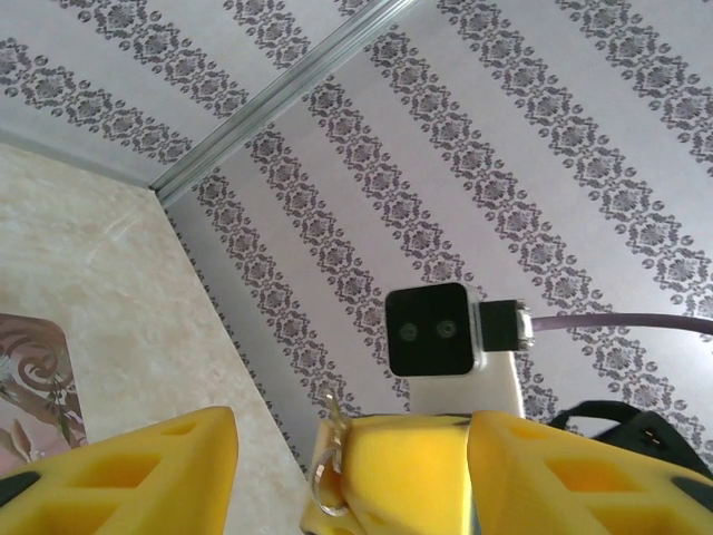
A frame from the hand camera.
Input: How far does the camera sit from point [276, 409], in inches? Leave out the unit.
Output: 29.5
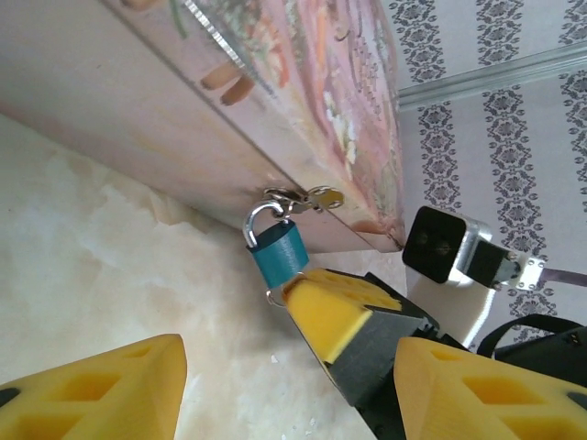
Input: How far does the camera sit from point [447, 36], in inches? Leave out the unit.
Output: 26.7
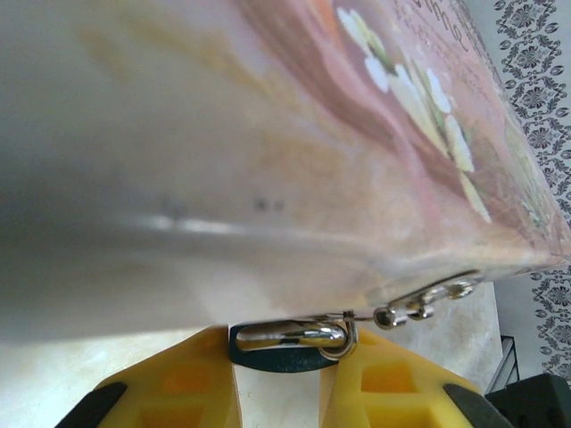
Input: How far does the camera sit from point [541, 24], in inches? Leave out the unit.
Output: 19.5
